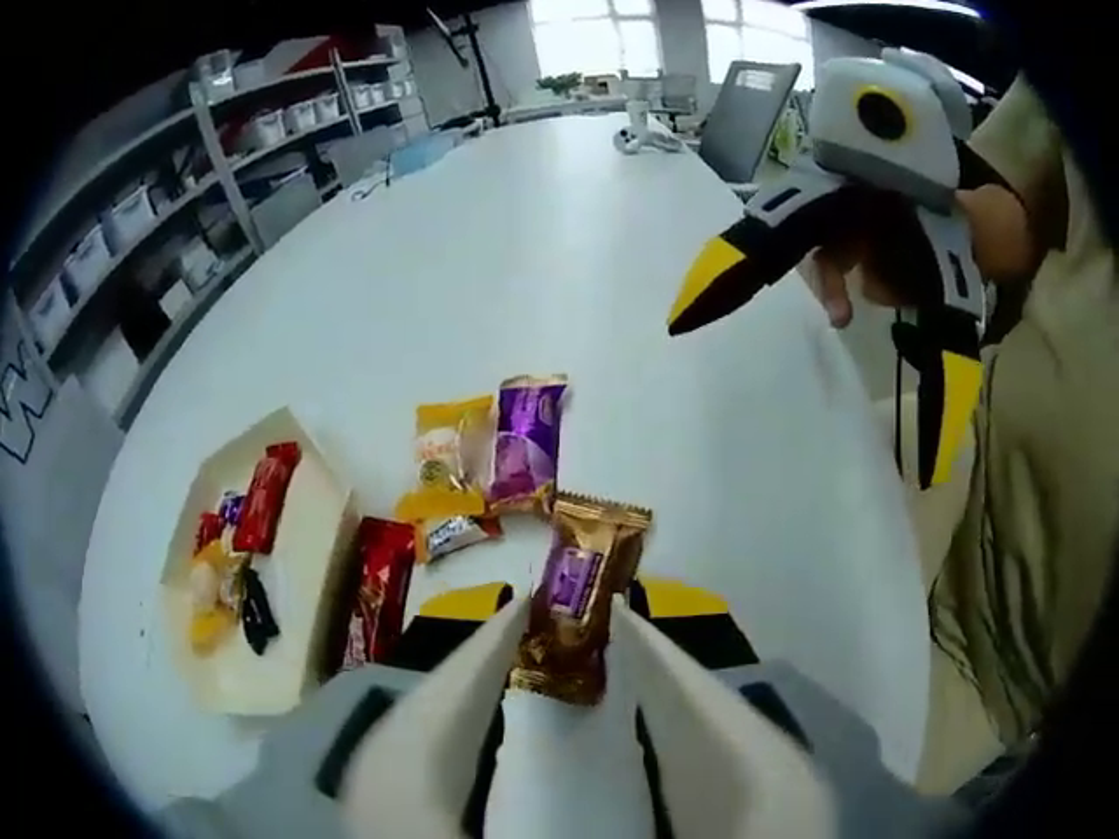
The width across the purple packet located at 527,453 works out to 1.2 inches.
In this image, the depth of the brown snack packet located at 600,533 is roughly 5.5 inches.
